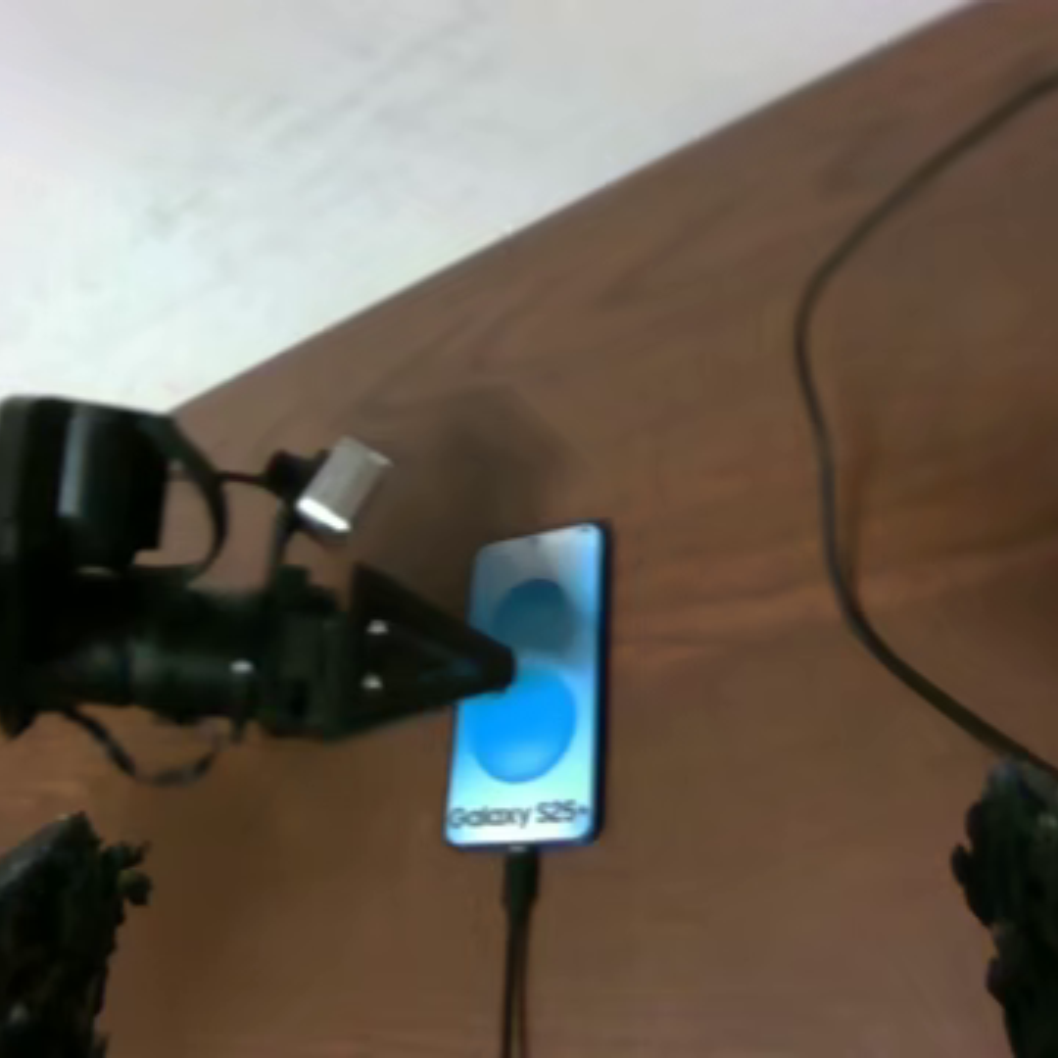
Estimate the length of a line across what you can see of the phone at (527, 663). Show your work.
Actual span ≈ 15.2 cm
Edge pixels: (522, 844), (532, 535)
Span in pixels = √((532 - 522)² + (844 - 535)²) = 309 px
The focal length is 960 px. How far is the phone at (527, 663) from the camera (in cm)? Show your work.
Distance = focal length · actual span / span in pixels = 960 · 15.2 / 309 = 47.2 cm
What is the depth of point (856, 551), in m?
0.392
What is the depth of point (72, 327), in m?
0.762
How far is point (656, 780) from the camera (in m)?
0.394
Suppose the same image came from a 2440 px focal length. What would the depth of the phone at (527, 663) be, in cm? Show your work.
Distance = focal length · actual span / span in pixels = 2440 · 15.2 / 309 = 120.0 cm
